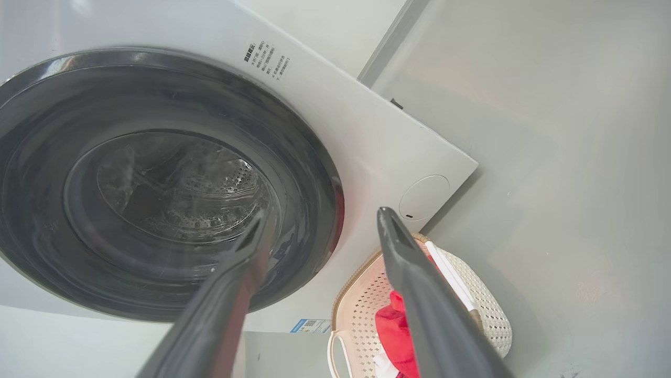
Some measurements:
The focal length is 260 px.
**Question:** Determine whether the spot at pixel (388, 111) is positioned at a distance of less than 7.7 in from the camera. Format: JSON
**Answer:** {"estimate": false}

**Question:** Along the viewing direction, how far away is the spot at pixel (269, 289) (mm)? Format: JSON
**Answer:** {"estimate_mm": 502}

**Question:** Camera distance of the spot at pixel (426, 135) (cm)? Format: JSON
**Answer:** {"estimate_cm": 42.7}

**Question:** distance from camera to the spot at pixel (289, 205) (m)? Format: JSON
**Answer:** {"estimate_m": 0.419}

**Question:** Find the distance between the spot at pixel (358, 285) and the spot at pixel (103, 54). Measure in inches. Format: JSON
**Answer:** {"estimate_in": 19.8}

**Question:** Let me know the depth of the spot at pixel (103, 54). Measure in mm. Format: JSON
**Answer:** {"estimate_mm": 255}

